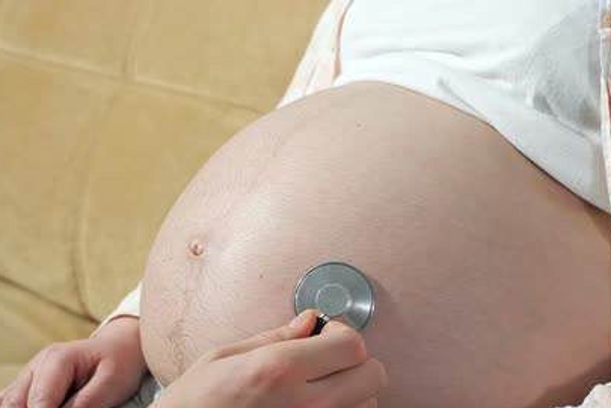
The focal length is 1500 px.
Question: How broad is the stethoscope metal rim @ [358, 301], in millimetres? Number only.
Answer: 45

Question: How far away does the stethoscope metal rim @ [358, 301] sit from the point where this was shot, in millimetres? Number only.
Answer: 846

